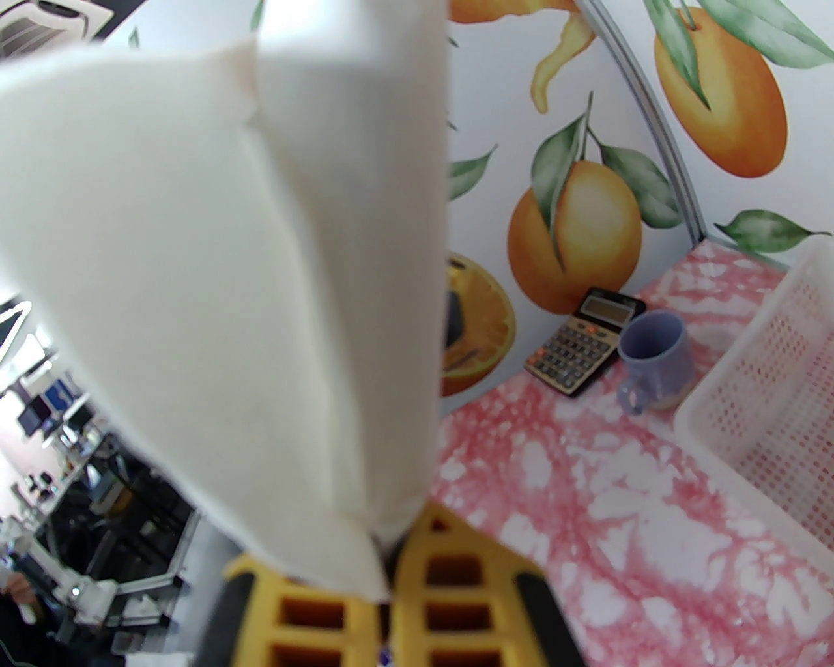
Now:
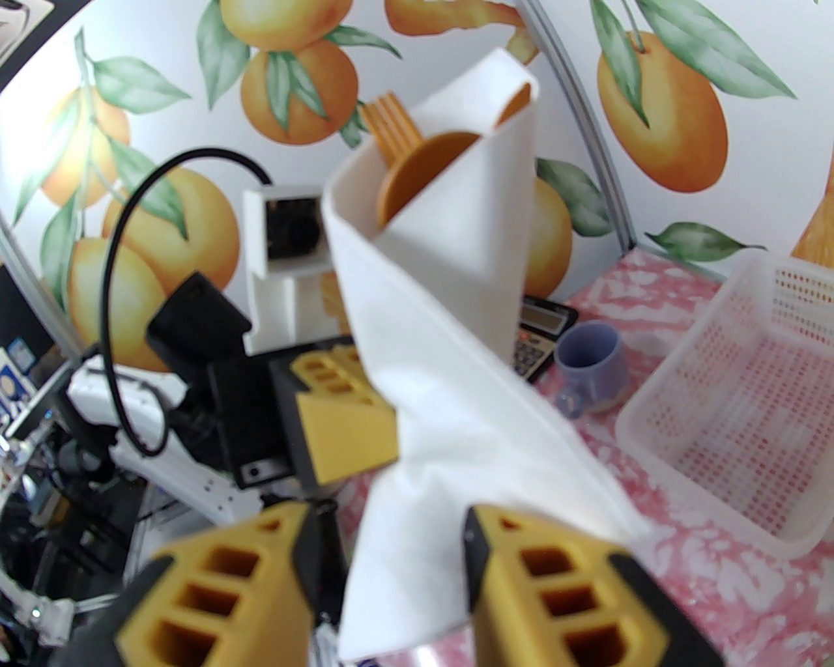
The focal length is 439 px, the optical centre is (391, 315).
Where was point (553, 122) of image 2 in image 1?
[616, 108]
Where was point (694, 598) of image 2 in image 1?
[741, 618]
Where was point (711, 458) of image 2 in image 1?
[774, 461]
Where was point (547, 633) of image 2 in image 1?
on the gripper
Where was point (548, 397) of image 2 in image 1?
[611, 393]
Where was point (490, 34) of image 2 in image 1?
[545, 21]
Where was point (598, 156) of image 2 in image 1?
[663, 142]
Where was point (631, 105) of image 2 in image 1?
[690, 87]
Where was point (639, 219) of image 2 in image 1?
[708, 210]
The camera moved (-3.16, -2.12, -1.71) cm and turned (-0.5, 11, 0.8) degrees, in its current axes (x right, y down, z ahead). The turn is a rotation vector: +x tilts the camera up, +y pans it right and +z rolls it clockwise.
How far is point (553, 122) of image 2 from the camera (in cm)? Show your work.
Match in image 1: (616, 108)
Lens distortion: too large to triangulate
Depth ≈ 69.7 cm
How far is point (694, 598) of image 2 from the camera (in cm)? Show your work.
Match in image 1: (741, 618)
Lens distortion: too large to triangulate
Depth ≈ 24.8 cm
